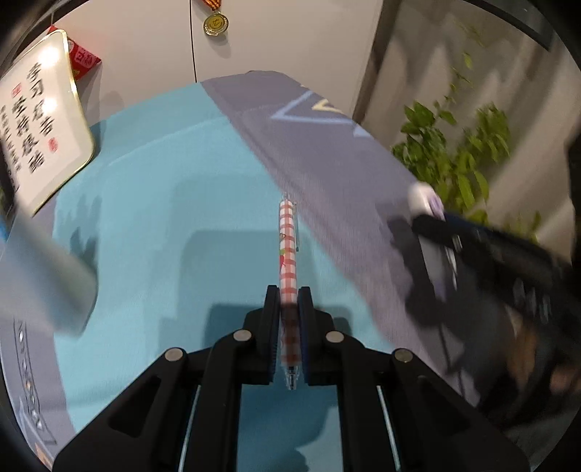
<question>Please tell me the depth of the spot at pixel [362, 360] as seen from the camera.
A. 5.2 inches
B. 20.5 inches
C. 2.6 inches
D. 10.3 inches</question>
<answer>C.</answer>
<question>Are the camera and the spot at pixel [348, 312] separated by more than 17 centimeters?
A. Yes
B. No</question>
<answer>B.</answer>
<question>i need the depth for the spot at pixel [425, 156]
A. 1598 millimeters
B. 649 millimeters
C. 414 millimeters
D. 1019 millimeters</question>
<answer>C.</answer>
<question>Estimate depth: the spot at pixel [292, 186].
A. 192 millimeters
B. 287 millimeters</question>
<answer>A.</answer>
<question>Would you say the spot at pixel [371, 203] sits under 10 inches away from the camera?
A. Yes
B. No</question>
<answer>A.</answer>
